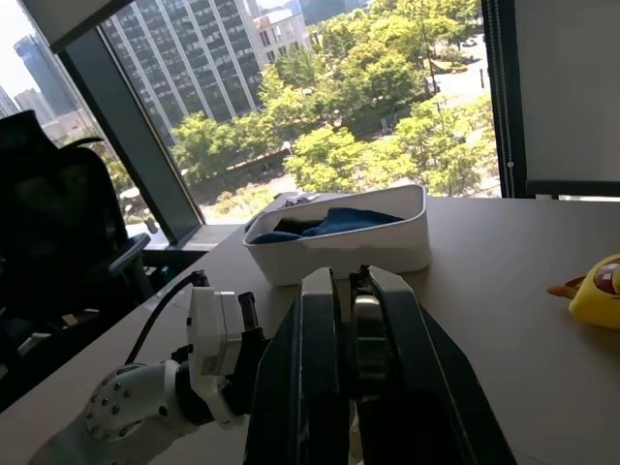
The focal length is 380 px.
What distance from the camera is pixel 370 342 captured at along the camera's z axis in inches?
2.71

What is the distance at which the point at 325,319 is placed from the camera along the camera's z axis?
0.241 ft

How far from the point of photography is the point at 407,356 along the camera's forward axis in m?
0.07

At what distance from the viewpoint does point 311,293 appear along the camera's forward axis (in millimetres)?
81

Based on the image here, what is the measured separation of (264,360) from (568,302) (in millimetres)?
432

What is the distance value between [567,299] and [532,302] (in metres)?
0.03

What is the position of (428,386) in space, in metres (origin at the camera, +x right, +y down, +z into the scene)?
(0.019, 0.024, 0.061)

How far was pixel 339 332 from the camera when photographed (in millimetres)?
72

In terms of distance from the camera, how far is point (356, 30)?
40.62 inches

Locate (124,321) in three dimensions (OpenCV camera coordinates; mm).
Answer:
(-325, 151, 692)

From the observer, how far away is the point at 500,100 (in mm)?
642

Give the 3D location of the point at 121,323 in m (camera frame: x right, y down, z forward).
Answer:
(-0.329, 0.154, 0.690)

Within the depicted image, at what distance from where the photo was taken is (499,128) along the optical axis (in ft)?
2.17

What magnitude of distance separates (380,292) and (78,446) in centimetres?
30.2

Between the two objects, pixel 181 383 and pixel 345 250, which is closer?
pixel 181 383

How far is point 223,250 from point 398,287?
70.8 centimetres

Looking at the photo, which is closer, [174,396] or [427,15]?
[174,396]

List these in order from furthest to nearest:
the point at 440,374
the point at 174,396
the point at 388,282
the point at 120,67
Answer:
the point at 120,67 > the point at 174,396 > the point at 388,282 > the point at 440,374

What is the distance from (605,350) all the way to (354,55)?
962mm

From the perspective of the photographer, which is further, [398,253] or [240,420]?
[398,253]

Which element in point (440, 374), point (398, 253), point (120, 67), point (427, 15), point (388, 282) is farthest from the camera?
point (120, 67)

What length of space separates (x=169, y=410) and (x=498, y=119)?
2.154 feet

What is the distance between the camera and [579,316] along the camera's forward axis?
0.36 m
